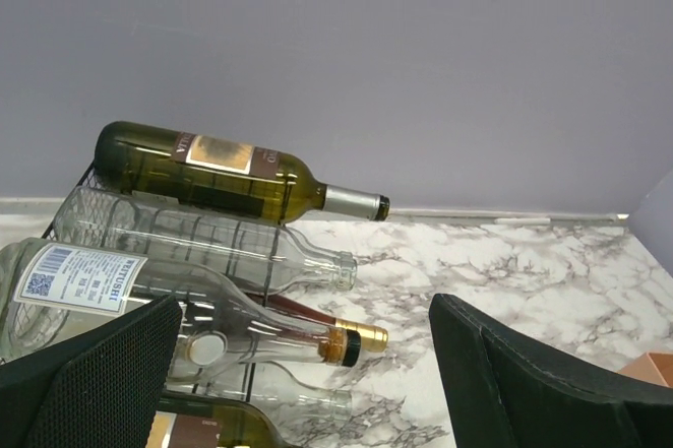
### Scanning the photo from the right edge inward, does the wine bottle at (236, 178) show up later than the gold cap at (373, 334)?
yes

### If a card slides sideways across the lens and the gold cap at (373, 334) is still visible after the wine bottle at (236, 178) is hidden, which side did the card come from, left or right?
left

